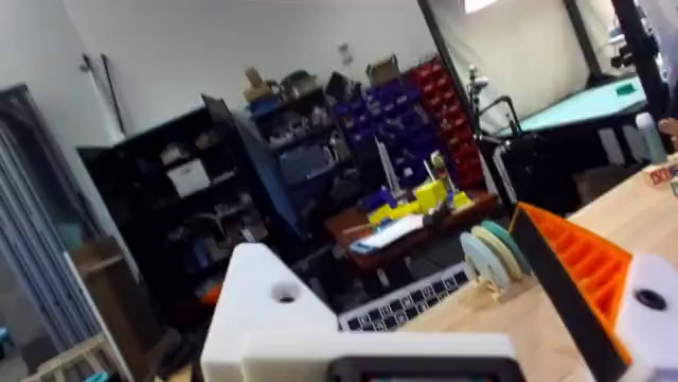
Seen from the camera, the surface at (557, 35) lies at a depth of 2.58 m.
Relative to the camera, the surface at (376, 127) sits at a depth of 4.24 m.
The z-distance from the camera to the surface at (226, 172) is 4.02 m.
